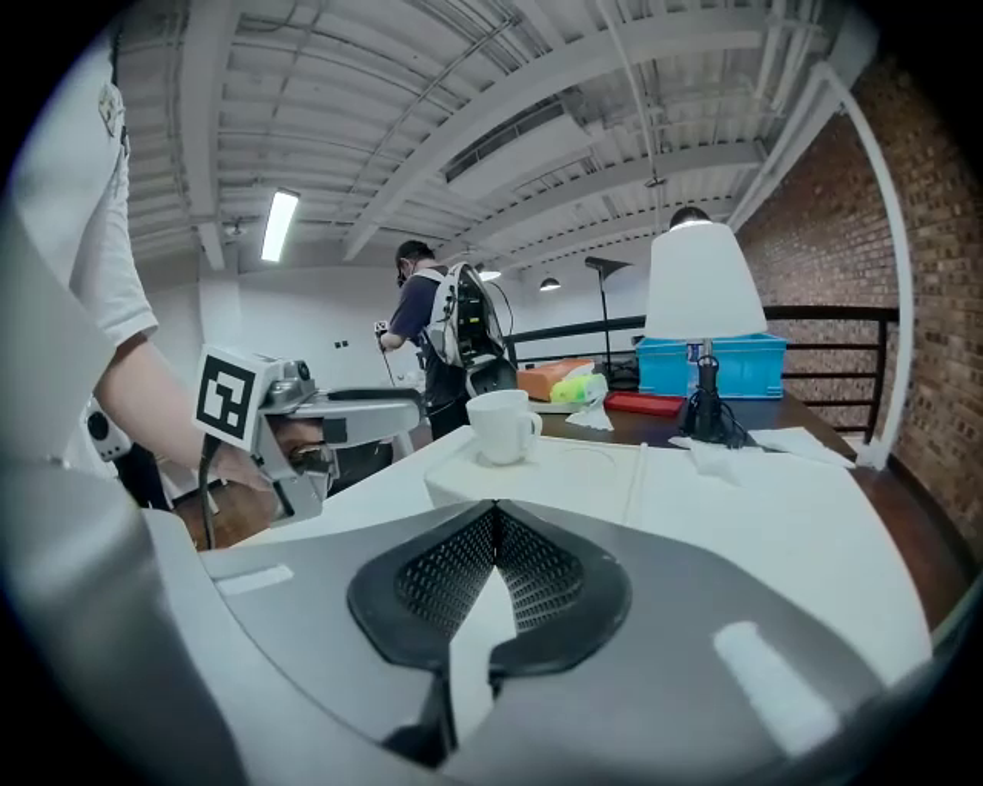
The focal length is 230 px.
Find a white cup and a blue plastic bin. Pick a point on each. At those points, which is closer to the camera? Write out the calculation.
White cup: pixel (499, 416), depth ≈ 25.4 cm
Blue plastic bin: pixel (656, 364), depth ≈ 55.5 cm
Compare the depths: 25.4 < 55.5
Closer to the camera: white cup
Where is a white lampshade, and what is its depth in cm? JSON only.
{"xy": [701, 284], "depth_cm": 25.2}
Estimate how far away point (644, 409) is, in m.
0.51
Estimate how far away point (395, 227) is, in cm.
302.1
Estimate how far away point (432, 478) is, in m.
0.27
